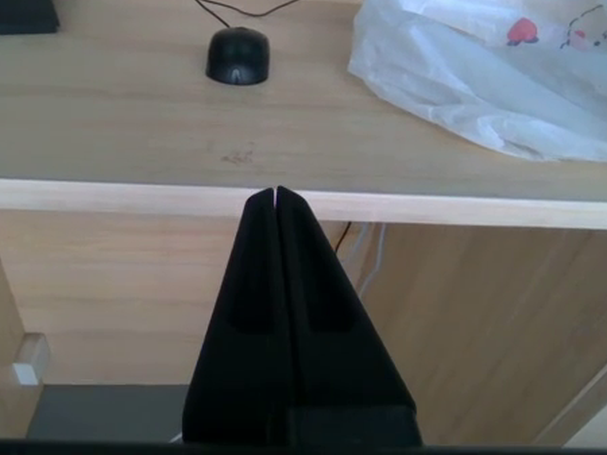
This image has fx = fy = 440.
[request] Which one is closer up, the mouse at column 239, row 51 or the bag at column 515, row 54?
1) the bag
2) the mouse
[reply] 1)
